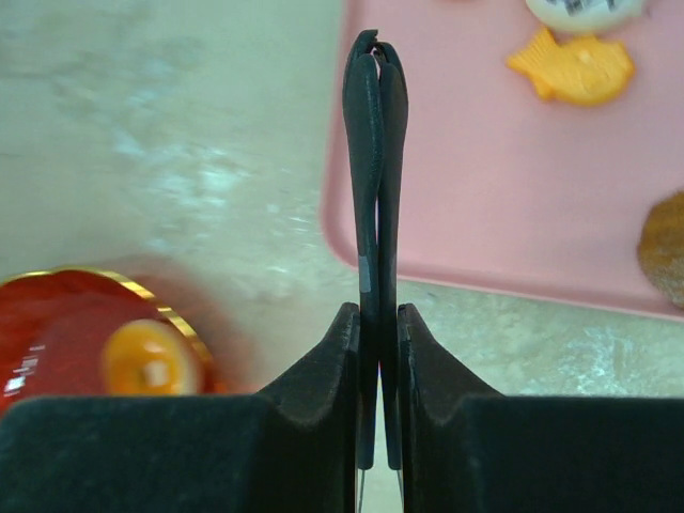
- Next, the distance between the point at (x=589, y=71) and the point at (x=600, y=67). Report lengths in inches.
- 0.2 in
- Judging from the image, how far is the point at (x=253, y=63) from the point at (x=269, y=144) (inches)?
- 2.1 in
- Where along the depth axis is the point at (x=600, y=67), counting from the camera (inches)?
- 9.0 in
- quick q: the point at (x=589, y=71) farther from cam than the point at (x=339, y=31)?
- No
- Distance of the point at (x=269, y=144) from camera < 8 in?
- No
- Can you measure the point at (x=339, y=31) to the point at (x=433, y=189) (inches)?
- 4.4 in
